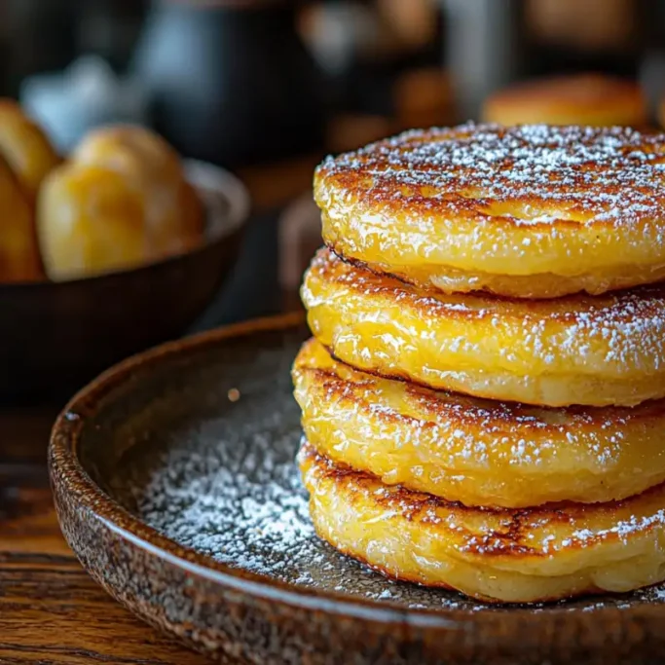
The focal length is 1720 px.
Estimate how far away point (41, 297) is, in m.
0.490
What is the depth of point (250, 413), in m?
0.482
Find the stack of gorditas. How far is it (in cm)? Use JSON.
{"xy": [529, 356], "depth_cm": 37.2}
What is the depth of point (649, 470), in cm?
38.7
